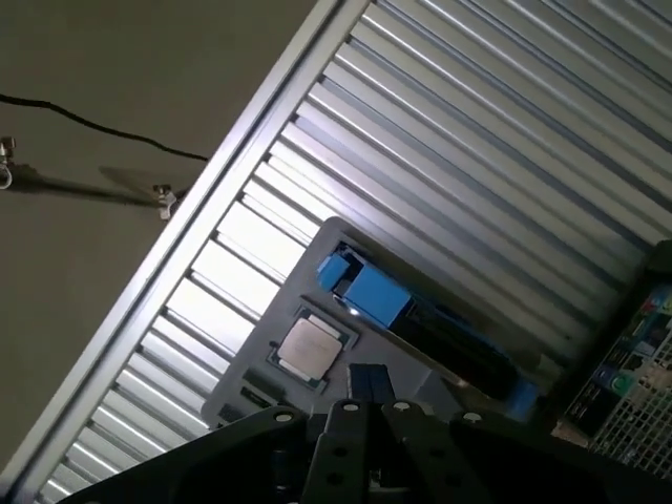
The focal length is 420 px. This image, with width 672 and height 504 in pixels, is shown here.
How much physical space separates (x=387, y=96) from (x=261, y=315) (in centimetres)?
21.3

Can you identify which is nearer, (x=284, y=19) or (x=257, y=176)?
(x=257, y=176)

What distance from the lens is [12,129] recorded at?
1.13 m

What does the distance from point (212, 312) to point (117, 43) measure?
3.594 ft

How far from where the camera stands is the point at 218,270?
351 mm

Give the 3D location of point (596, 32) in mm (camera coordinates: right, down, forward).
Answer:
(218, -189, 344)

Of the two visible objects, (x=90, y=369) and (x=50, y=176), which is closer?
(x=90, y=369)

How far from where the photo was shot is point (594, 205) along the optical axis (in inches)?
13.62

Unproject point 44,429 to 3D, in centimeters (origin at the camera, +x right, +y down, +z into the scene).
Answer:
(-25.4, 15.0, 35.7)

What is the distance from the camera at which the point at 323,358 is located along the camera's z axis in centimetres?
33.1

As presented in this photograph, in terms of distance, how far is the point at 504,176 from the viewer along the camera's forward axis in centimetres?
34.7

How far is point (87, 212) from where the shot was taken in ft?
3.68

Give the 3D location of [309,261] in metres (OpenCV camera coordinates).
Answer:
(-0.022, 0.004, 0.341)

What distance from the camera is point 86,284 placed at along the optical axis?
1.13m

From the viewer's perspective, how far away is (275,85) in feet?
1.13

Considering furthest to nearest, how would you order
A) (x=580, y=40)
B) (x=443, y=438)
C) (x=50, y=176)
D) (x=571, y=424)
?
(x=50, y=176) → (x=580, y=40) → (x=571, y=424) → (x=443, y=438)

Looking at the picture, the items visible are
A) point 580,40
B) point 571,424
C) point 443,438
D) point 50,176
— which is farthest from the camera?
point 50,176

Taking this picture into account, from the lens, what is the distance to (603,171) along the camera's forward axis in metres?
0.34

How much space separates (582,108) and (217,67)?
1.01m

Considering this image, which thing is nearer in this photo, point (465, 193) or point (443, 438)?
point (443, 438)

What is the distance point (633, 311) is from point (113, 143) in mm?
1202

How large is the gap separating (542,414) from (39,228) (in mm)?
1274

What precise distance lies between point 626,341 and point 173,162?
3.557 feet
